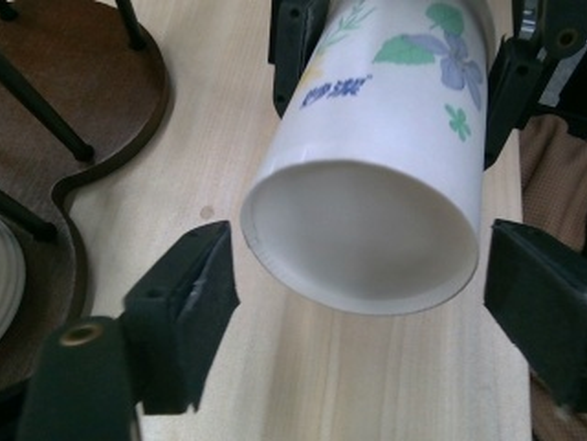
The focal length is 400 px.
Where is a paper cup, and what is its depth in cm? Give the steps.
Pixel: (362, 206)
Edge pixels: (271, 147), (481, 161)
Size in pixels = √((481 − 271)² + (161 − 147)²) = 210 px
Physical size ≈ 4.6 cm
Depth = focal length × physical size ÷ size in pixels = 400 × 4.6 ÷ 210 = 8.8 cm
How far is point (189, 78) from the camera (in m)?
0.21
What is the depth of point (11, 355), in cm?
14.1
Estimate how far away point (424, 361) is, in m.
0.17
